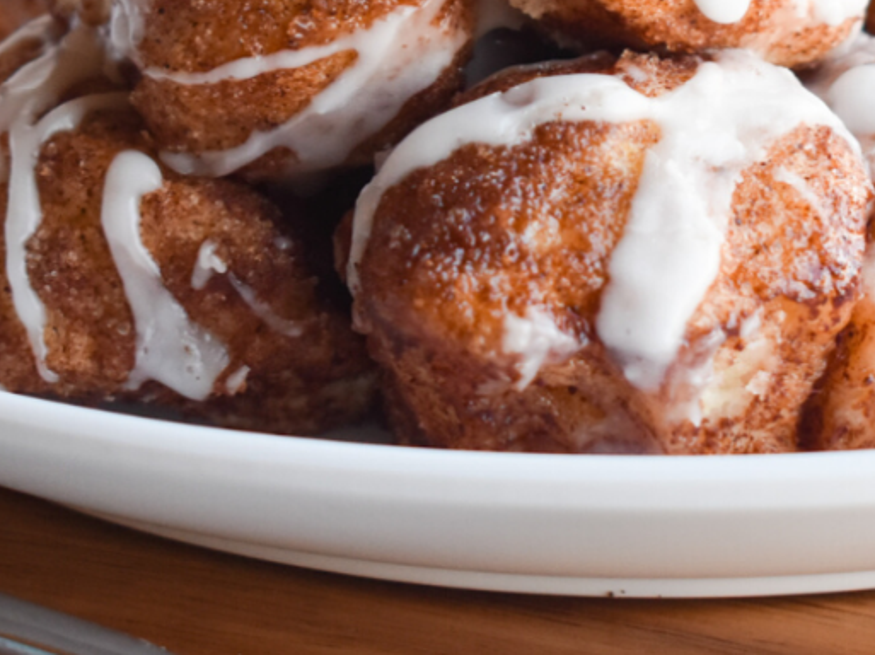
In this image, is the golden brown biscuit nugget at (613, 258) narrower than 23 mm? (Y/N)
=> N
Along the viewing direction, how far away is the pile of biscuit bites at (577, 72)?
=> 296 mm
